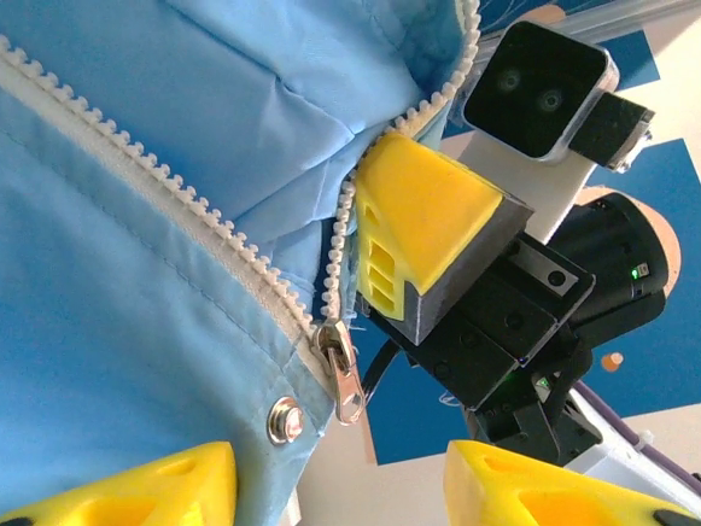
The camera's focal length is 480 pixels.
In the approach direction, what's the distance between the fingertips and the zipper teeth @ [416, 120]?
A. 6 cm
B. 10 cm
A
What lateral offset separates the zipper teeth @ [416, 120] from the gripper's fingertips? [centimeters] Round it.
right by 2 cm
With a tolerance of 3 cm, is the gripper pointed at the whitish zipper @ [325, 346]?
A. No
B. Yes
B
Would a 1 cm advance of the TCP along its approach vector fall short of the whitish zipper @ [325, 346]?
A. Yes
B. No
A
